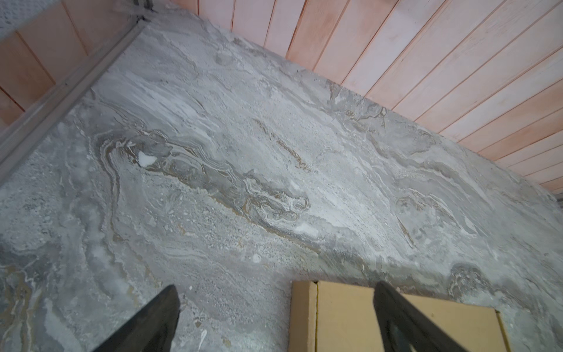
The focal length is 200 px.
Along the approach vector, what's the offset from the TCP to the box at (333, 320)? I need it in metres.
Answer: 0.055 meters.
In the eye-in-hand camera, how far vertically is the box at (333, 320) from the gripper's approach line? I need it in metres.
Answer: You need 0.115 meters down.
In this wrist-cam shot, is the box at (333, 320) on the left or the right side of the fingers?
Answer: Right!
